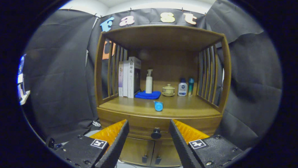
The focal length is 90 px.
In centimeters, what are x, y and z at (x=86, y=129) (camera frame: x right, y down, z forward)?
(-84.4, 68.1, 80.3)

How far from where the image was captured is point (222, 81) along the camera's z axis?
2.456 feet

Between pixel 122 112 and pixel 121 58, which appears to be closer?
pixel 122 112

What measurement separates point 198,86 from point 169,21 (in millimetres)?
1064

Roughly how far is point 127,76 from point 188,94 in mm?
428

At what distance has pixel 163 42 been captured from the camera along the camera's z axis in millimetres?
445

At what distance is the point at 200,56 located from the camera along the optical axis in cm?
51.9

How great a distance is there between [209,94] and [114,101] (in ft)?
1.60

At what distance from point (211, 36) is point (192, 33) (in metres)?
0.10

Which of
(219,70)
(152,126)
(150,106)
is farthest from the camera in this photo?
(219,70)

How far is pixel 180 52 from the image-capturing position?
570 millimetres

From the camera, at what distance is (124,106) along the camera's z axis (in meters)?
0.36

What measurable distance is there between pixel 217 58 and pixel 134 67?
17.46 inches

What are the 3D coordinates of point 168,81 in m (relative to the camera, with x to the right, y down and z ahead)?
(0.134, -0.022, 0.609)

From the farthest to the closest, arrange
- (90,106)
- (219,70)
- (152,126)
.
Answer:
1. (90,106)
2. (219,70)
3. (152,126)

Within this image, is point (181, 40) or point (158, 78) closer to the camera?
point (181, 40)

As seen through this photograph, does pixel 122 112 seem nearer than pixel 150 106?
Yes

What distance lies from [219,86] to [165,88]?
28.41 inches

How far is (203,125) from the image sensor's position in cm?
25.9

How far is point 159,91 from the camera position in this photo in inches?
24.64

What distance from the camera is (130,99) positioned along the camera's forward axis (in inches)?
18.12

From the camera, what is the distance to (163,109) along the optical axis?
0.35m

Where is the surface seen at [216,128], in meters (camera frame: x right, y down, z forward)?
(0.287, 0.214, 0.245)
